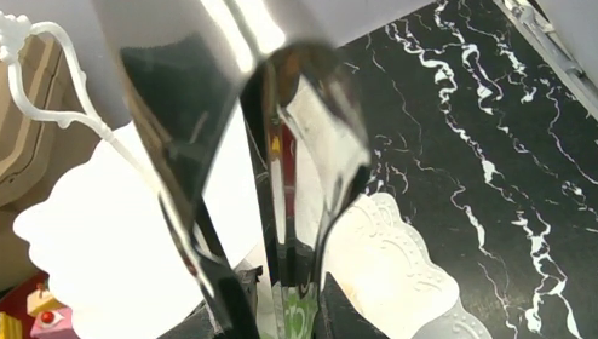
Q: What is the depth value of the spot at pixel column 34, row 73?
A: 61.3 centimeters
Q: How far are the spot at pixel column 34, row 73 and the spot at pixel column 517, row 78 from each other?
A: 54.1 centimeters
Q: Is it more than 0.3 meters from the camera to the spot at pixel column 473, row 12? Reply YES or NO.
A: YES
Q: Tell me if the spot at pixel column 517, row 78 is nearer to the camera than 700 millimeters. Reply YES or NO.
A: YES
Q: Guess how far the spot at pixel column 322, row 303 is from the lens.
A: 11.0 centimeters
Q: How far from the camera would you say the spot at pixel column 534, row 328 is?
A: 40.5 centimeters
